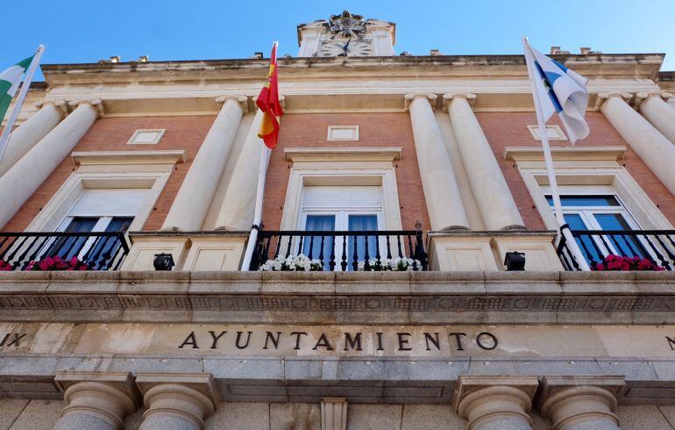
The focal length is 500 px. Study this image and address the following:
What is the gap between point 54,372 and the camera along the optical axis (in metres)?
5.69

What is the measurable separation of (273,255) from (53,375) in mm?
3499

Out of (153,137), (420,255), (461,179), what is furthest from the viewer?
(153,137)

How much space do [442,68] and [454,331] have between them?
342 inches

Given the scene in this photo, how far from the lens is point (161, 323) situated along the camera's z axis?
629cm

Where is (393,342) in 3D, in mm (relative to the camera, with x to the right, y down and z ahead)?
(666, 1526, 5996)

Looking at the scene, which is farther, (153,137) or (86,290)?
(153,137)

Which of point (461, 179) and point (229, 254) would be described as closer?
point (229, 254)

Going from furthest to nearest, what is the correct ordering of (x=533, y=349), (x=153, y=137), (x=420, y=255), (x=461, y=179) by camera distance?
(x=153, y=137), (x=461, y=179), (x=420, y=255), (x=533, y=349)

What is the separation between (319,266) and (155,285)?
211 centimetres

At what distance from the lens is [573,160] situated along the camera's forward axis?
10.4m

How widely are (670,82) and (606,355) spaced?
10633mm

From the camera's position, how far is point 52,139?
427 inches

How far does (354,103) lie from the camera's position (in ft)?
41.0

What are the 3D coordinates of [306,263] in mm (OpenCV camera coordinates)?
(-427, 667, 6875)

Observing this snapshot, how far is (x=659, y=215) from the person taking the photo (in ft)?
29.1

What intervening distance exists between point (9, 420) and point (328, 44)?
14052mm

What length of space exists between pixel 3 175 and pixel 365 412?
8421 millimetres

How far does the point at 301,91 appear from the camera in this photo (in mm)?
12609

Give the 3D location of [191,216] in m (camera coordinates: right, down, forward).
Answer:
(-2.45, 0.02, 8.42)

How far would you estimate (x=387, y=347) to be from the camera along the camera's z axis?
594 centimetres

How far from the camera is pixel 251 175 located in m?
9.58

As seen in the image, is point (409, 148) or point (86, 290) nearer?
point (86, 290)
